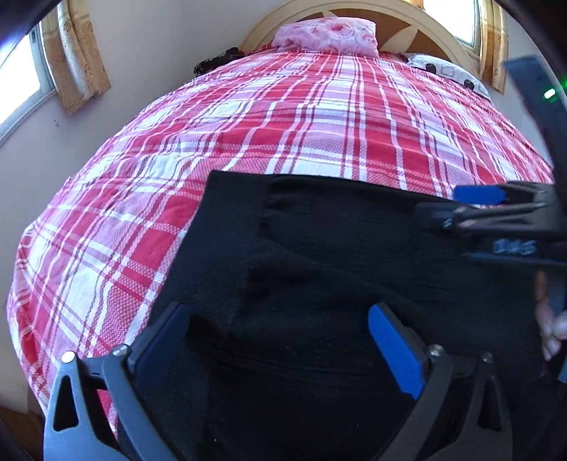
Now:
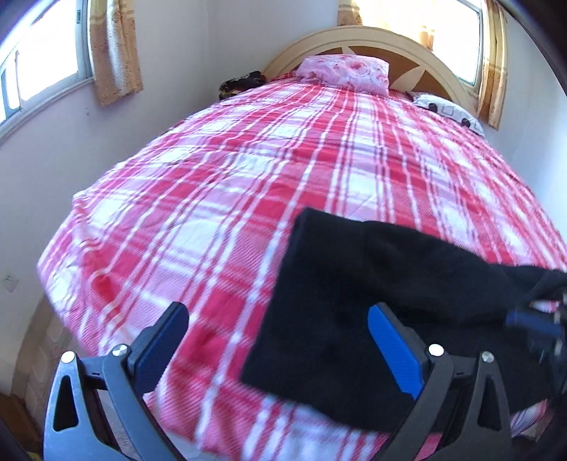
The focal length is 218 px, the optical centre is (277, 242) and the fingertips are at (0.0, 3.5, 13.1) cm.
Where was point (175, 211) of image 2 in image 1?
[72, 256]
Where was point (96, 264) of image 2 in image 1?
[24, 320]
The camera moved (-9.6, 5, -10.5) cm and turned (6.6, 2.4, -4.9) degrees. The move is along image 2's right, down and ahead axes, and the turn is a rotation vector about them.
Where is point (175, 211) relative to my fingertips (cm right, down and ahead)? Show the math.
Match in image 1: (72, 256)
Lens distortion: too large to triangulate
Depth ≈ 24.5 cm
Right of the camera ≈ -12.4 cm
Down from the camera ≈ -3.7 cm
From the fingertips = (right, down, depth) − fingertips = (-12.4, -3.7, 24.5) − (0.0, 3.5, 13.1) = (-12.4, -7.2, 11.4) cm
Would closing now pinch that exact spot? no
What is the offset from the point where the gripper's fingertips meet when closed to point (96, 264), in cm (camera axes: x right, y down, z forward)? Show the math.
Match in image 1: (24, 320)
Lens distortion: too large to triangulate
Depth ≈ 18.0 cm
Right of the camera ≈ -20.3 cm
Down from the camera ≈ 2.5 cm
From the fingertips = (right, down, depth) − fingertips = (-20.3, 2.5, 18.0) − (0.0, 3.5, 13.1) = (-20.3, -1.0, 4.9) cm
Would closing now pinch that exact spot? no
